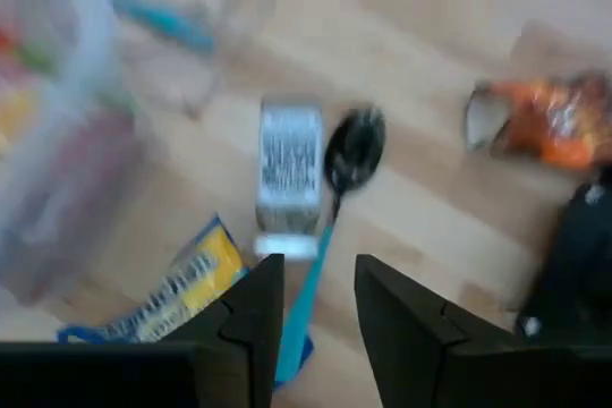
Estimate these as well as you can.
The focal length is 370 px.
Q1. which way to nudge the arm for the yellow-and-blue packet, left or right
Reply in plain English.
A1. Left, I think.

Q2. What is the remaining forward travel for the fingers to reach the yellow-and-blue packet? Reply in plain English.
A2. About 4.4 inches along the axis.

